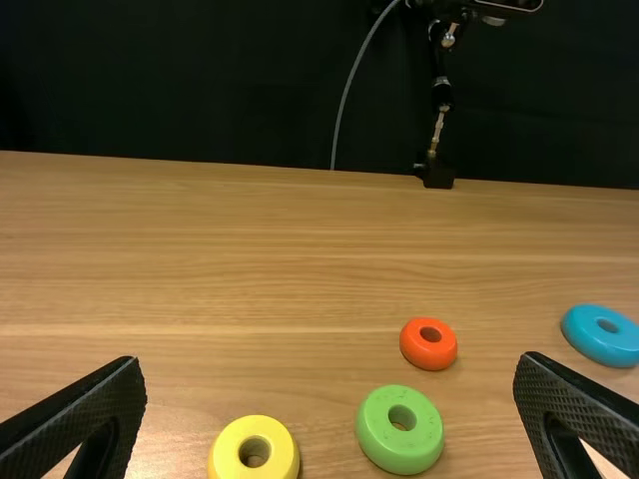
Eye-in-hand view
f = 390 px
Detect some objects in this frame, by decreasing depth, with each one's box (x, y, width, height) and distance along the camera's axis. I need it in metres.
blue ring: [561, 304, 78, 63], 0.317 m
red ring: [399, 317, 58, 53], 0.287 m
green ring: [355, 385, 89, 90], 0.239 m
yellow ring: [208, 415, 92, 64], 0.196 m

